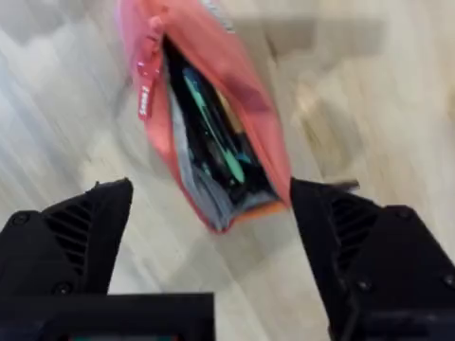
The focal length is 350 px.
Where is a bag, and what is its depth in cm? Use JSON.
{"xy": [206, 107], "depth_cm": 30.1}
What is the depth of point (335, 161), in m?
0.354
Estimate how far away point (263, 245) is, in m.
0.396
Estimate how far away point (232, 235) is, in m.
0.392
